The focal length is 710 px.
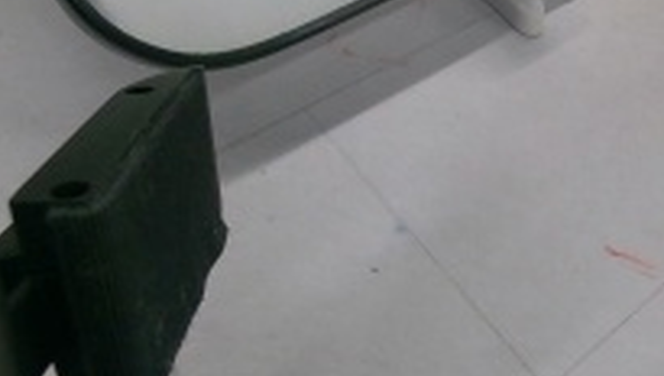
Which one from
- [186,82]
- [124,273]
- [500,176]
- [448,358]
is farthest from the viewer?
[500,176]

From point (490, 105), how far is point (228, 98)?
7.0cm

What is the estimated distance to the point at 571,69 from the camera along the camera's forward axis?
0.199 m

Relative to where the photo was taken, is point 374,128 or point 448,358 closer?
point 448,358

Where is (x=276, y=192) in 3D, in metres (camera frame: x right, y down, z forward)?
(-0.013, 0.001, 0.172)

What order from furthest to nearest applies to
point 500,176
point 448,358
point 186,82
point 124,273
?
point 500,176, point 448,358, point 186,82, point 124,273

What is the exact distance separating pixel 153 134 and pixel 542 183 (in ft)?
0.381

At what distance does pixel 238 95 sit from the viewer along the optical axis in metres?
0.188

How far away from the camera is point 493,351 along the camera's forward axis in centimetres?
15.3

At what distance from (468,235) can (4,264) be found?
11.1 centimetres

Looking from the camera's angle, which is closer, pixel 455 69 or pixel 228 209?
pixel 228 209

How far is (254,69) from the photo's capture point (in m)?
0.193

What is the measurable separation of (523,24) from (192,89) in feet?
0.427

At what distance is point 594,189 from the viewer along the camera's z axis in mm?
177

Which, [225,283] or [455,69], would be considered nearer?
[225,283]

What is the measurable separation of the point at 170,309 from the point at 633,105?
0.154 meters

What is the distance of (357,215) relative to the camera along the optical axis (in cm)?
17.0

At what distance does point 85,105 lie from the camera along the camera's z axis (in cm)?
18.4

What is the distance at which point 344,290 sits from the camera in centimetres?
15.9

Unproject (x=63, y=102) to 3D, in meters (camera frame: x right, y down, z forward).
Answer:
(-0.066, -0.021, 0.184)

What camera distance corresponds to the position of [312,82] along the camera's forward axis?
19.2cm

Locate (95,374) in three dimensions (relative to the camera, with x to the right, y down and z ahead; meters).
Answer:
(-0.026, 0.020, 0.081)

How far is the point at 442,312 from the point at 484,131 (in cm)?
5.4
